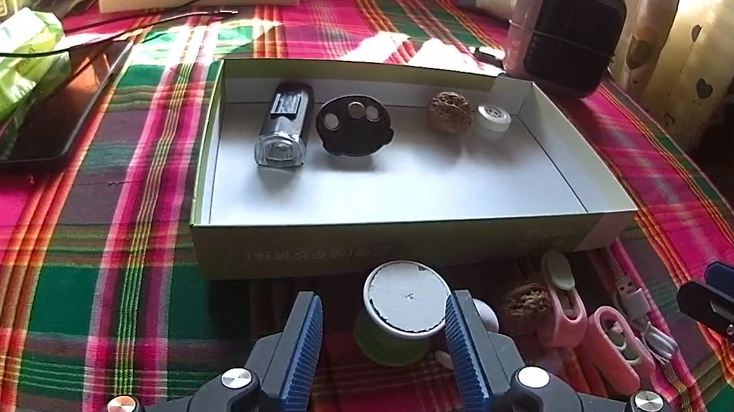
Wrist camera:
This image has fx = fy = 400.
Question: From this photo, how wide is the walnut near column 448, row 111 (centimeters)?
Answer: 3.1

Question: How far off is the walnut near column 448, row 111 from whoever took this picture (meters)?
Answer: 0.260

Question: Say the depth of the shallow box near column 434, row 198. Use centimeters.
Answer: 22.8

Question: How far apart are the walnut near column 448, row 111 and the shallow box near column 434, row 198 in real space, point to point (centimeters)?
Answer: 6.9

